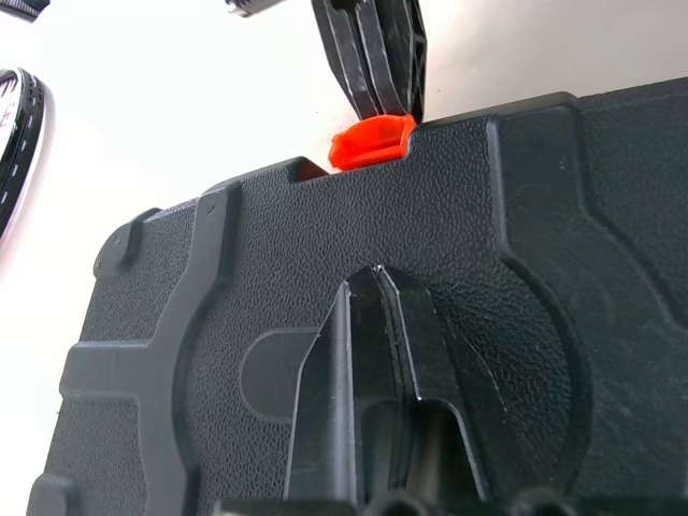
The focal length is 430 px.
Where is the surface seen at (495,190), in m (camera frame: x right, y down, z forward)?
(0.036, -0.016, 0.100)

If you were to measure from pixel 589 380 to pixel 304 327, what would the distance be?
2.60 inches

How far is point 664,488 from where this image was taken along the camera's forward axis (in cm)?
6.8

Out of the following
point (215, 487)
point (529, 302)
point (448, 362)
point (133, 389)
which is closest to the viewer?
point (448, 362)

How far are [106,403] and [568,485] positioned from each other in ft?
0.46

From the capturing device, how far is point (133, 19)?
353mm

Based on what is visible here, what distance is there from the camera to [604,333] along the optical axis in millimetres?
82

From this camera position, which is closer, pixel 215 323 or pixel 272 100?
pixel 215 323

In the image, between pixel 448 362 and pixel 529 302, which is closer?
pixel 448 362

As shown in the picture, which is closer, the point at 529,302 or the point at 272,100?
the point at 529,302

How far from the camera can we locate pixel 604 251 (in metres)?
0.09

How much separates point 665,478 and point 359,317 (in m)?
0.06

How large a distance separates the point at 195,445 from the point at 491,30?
7.63 inches

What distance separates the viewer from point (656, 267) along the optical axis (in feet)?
0.27

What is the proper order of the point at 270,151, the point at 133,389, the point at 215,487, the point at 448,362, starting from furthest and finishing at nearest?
the point at 270,151
the point at 133,389
the point at 215,487
the point at 448,362

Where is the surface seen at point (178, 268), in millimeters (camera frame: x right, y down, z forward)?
(-57, 3, 147)

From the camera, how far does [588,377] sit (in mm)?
80

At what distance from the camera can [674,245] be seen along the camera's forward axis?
82 millimetres

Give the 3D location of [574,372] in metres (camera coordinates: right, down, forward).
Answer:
(0.045, 0.022, 0.082)

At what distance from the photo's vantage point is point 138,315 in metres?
0.15

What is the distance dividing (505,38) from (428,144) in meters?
0.10

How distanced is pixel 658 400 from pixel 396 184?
7.3cm

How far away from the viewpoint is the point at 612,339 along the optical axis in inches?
3.18
